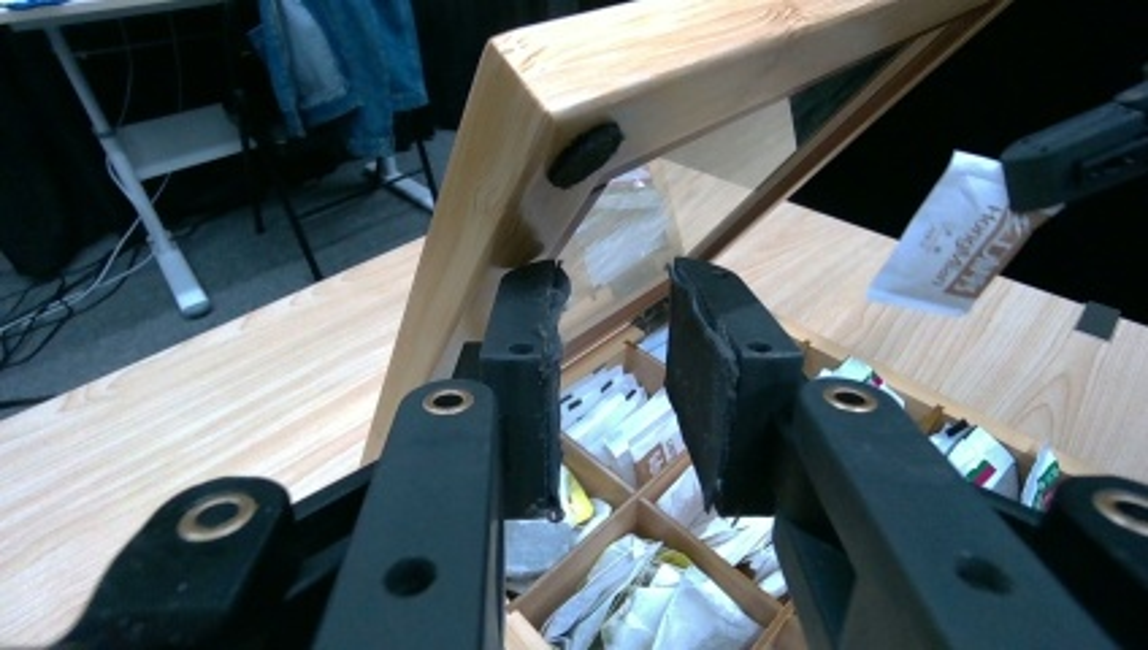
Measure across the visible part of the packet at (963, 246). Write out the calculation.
Physical size ≈ 5.9 cm
Endpoints: (923, 310), (1003, 185)
Apparent size = sqrt((1003 - 923)^2 + (310 - 185)^2) = 148 px
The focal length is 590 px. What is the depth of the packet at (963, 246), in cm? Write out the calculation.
Distance from the camera = focal length * physical size / apparent size = 590 * 5.9 / 148 = 23.5 cm
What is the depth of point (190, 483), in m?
0.341
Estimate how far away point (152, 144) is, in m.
1.694
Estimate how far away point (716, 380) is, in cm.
8.6
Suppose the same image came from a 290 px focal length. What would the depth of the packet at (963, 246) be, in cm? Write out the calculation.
Distance from the camera = focal length * physical size / apparent size = 290 * 5.9 / 148 = 11.6 cm
